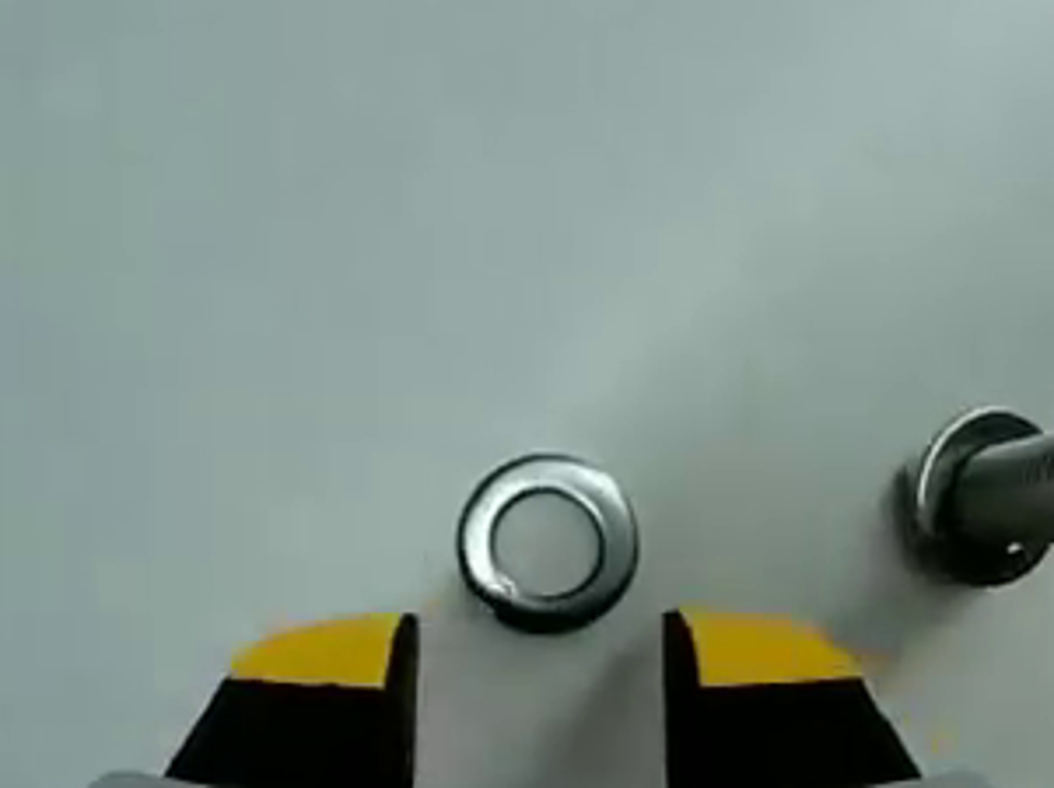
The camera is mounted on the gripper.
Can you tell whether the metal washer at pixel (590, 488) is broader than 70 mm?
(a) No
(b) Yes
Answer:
(a) No
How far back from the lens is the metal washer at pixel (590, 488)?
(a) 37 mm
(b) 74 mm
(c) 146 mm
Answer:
(c) 146 mm
